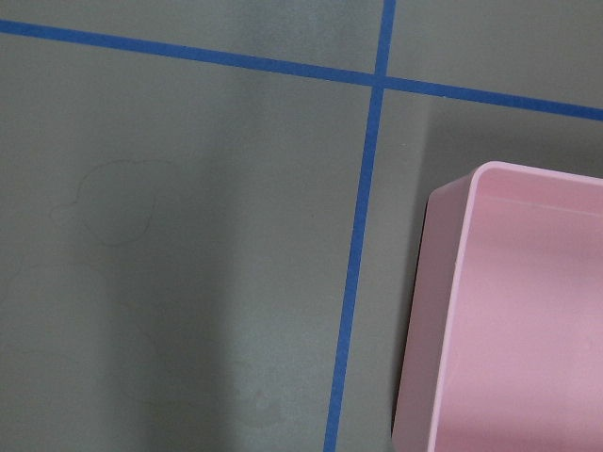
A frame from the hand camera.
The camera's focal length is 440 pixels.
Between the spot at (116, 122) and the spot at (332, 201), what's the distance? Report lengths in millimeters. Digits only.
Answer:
186
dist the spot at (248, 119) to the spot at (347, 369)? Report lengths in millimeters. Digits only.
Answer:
224
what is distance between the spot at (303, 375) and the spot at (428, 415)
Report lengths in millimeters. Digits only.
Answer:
119
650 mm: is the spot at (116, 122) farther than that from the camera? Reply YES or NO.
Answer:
NO
